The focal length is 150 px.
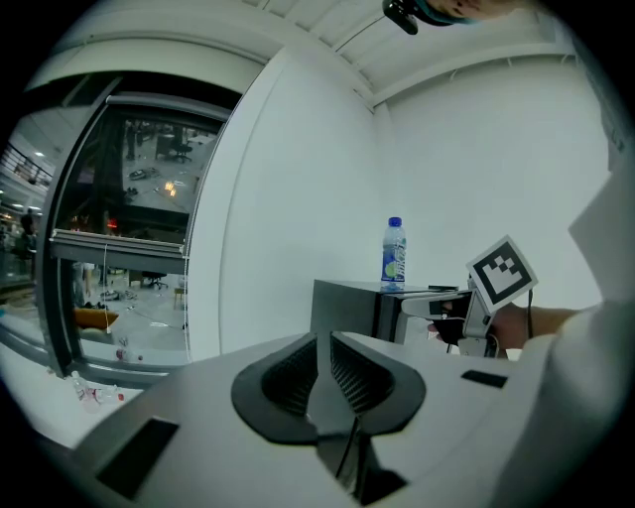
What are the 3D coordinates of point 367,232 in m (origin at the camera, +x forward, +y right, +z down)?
(0.869, 0.284, -0.139)

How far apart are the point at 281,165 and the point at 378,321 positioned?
0.64 meters

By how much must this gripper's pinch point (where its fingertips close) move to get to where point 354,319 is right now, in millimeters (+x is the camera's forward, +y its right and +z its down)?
(226, 74, 100)

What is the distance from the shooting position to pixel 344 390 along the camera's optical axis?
0.09 meters

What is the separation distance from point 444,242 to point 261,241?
96.4cm

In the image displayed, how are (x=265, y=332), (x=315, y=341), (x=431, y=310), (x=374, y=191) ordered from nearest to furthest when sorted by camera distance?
(x=315, y=341) < (x=431, y=310) < (x=265, y=332) < (x=374, y=191)

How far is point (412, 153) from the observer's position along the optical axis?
0.89 m

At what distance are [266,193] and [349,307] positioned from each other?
0.47m

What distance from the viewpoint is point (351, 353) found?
0.08 m

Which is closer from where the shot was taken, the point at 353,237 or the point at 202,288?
the point at 202,288

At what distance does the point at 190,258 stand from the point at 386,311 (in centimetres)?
51.8

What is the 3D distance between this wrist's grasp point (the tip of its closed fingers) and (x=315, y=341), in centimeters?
1.8

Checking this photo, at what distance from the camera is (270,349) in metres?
0.08

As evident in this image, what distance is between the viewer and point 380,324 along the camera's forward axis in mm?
271

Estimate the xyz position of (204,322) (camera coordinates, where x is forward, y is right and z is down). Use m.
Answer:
(0.365, -0.349, 0.203)

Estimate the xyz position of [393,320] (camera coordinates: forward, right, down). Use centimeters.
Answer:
(24.7, 13.5, 12.0)

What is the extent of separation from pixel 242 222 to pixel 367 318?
1.537ft

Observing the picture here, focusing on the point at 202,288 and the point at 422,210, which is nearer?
the point at 202,288

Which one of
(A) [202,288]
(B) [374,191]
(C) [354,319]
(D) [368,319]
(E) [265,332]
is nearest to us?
(D) [368,319]

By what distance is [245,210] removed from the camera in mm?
470

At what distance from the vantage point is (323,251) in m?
0.66

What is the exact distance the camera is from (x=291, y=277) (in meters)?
0.56

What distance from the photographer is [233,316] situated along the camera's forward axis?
0.43 metres

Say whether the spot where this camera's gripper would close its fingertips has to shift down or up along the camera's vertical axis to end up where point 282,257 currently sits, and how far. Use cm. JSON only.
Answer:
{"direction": "up", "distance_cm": 4.7}

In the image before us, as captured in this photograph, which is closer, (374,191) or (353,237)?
(353,237)

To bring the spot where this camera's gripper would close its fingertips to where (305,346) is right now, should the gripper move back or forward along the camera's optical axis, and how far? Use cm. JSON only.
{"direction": "back", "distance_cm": 2.0}

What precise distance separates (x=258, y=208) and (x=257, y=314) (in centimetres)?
37.1
